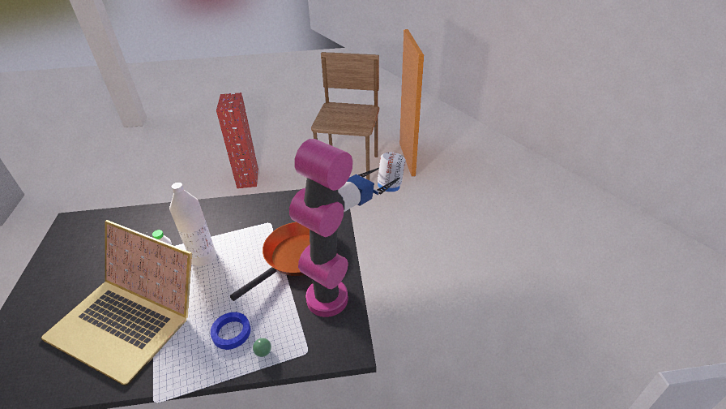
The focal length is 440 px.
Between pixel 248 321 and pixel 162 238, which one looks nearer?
pixel 248 321

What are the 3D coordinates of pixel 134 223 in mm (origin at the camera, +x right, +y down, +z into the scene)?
(-864, 72, 1657)

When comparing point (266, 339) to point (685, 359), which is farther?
point (685, 359)

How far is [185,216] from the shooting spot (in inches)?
52.75

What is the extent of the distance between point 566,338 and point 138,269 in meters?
2.057

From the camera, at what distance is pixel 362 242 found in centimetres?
286.5

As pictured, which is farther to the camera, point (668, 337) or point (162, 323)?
point (668, 337)

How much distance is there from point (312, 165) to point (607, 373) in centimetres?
195.1

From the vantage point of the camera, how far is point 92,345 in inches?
49.08

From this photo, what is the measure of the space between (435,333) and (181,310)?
1433mm

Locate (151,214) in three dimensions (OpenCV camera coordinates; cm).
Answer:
(-82.1, 3.9, 169.4)

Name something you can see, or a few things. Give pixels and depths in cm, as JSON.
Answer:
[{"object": "laptop", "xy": [128, 306], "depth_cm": 134.6}, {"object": "jar", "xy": [390, 170], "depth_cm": 133.2}, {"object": "bottle", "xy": [192, 226], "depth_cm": 137.2}, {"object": "pan", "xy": [280, 254], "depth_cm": 151.0}]

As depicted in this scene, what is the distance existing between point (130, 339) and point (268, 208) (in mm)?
658

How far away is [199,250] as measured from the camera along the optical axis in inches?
56.67

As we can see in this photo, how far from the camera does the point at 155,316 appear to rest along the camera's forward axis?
1317 mm

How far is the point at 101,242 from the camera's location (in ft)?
5.198

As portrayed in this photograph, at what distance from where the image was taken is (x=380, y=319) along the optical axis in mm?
2409

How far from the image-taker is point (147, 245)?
4.305 feet
